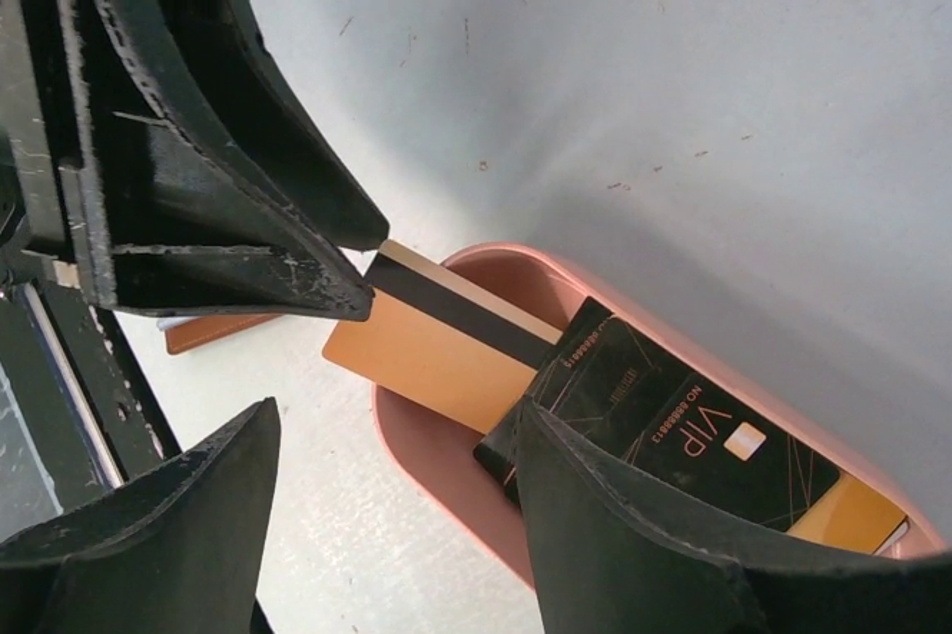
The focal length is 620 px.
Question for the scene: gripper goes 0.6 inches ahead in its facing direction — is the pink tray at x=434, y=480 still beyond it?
Yes.
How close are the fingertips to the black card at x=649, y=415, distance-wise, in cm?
The black card at x=649, y=415 sits 11.6 centimetres from the gripper's fingertips.
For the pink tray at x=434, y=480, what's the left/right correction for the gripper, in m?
With respect to the gripper tips, the lateral displacement of the pink tray at x=434, y=480 is 0.015 metres right.
